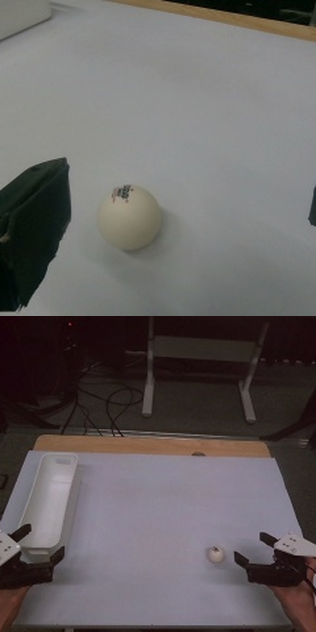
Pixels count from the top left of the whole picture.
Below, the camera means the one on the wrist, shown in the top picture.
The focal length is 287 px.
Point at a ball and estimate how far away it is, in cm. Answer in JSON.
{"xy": [129, 217], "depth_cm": 16.3}
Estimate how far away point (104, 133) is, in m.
0.27
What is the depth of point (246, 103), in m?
0.29
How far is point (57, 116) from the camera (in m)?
0.29
